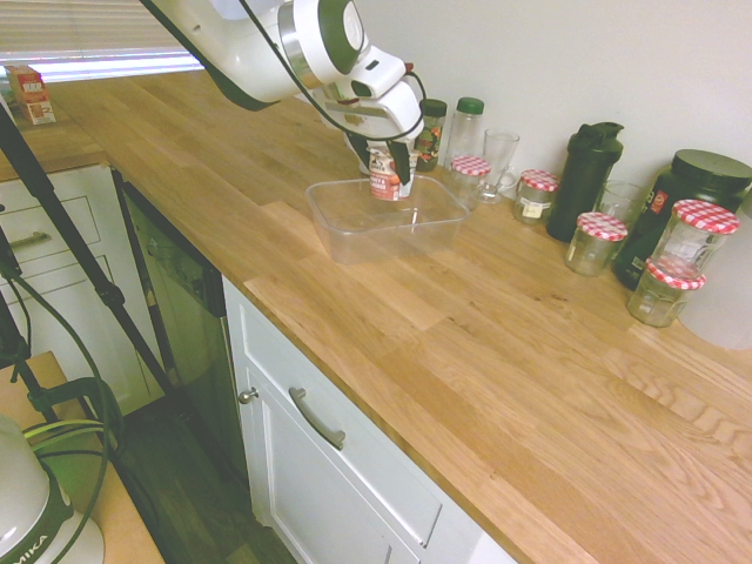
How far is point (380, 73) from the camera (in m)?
0.60
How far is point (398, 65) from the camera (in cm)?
60.8
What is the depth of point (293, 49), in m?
0.51
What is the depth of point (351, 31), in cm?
52.4
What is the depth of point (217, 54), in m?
0.50
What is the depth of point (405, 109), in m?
0.63
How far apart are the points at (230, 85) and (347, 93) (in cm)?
16.0
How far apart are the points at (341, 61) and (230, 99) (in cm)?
14.4
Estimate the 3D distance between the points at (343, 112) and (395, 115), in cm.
12.0
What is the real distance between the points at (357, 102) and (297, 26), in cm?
17.3
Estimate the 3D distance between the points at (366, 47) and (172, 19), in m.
0.26
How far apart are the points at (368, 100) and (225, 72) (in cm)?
19.1
